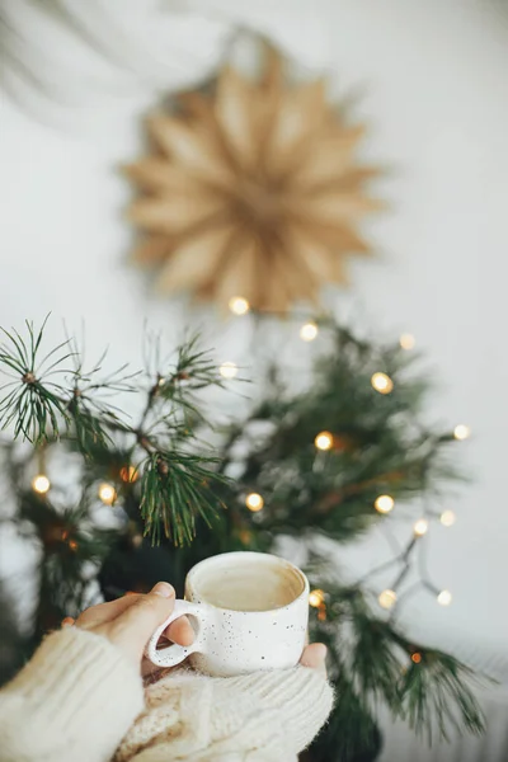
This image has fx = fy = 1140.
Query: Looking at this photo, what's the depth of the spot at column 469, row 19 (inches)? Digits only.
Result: 40.4
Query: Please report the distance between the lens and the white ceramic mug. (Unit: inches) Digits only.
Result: 29.4
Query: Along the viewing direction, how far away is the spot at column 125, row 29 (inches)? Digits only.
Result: 41.0
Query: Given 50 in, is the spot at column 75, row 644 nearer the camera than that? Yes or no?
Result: Yes
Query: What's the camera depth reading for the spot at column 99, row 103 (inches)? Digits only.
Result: 41.6
